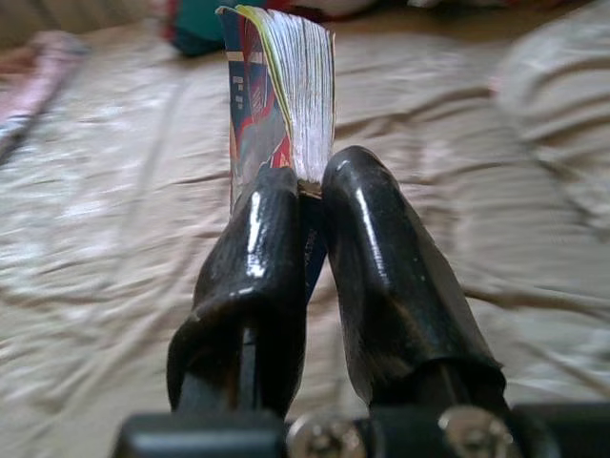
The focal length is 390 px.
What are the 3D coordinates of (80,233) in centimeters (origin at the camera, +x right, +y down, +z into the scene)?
(-30.3, 1.0, 51.1)

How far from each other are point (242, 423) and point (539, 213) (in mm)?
413

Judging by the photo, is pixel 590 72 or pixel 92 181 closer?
pixel 590 72

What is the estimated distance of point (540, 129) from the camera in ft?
1.322

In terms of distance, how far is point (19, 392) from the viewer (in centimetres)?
35.4

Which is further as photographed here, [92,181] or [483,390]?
[92,181]

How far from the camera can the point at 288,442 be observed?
0.172ft

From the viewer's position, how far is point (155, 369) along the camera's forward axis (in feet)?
1.129

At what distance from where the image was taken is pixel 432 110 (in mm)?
541

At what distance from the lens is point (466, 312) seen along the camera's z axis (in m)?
0.079

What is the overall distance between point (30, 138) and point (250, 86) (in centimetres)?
82.7

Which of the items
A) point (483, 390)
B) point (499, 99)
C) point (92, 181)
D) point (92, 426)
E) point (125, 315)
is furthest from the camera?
point (92, 181)

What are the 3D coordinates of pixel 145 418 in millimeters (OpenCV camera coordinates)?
(-23, 28, 55)

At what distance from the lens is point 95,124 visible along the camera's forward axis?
752 millimetres

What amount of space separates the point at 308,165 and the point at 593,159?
36.4 centimetres

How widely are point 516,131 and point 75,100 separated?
2.857ft

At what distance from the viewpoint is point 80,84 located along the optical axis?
2.931 feet

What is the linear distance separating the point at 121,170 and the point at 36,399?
0.361 meters

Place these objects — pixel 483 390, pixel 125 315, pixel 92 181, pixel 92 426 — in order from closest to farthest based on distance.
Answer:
1. pixel 483 390
2. pixel 92 426
3. pixel 125 315
4. pixel 92 181

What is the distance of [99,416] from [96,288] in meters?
0.155

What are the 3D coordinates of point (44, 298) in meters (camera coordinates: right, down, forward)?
(-0.300, 0.083, 0.435)

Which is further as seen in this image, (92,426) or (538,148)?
(538,148)

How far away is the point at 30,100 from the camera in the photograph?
2.609 ft
